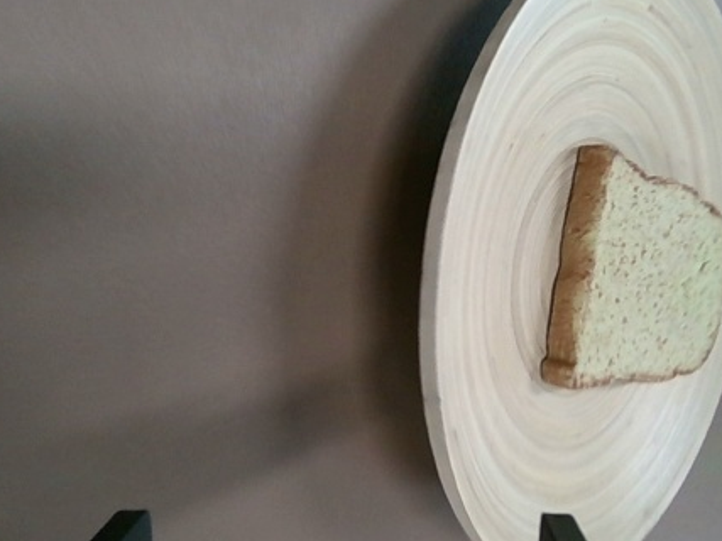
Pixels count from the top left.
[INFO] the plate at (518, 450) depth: 29.7 cm
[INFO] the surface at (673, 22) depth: 33.0 cm
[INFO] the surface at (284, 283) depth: 22.1 cm
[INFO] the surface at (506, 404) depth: 29.2 cm
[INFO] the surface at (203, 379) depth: 20.3 cm
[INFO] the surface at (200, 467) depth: 20.4 cm
